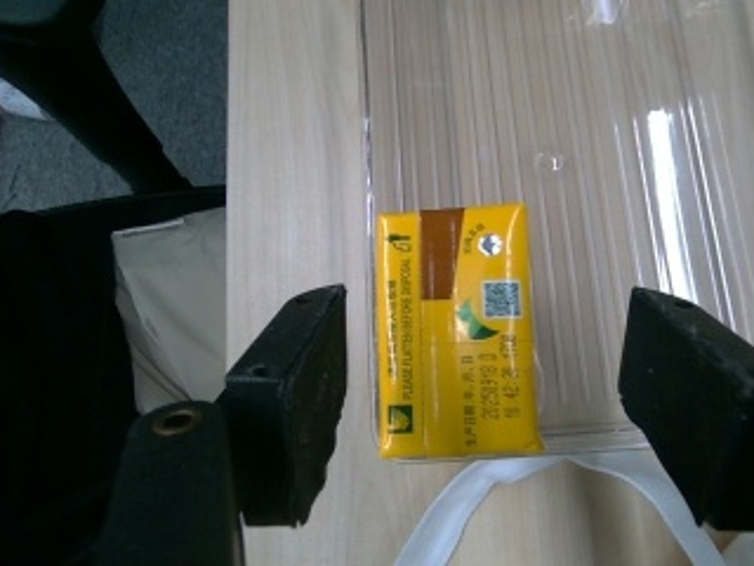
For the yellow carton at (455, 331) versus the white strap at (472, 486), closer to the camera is the yellow carton.
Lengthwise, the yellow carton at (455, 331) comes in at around 6.2 cm.
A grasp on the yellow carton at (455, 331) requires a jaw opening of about 3.9 cm.
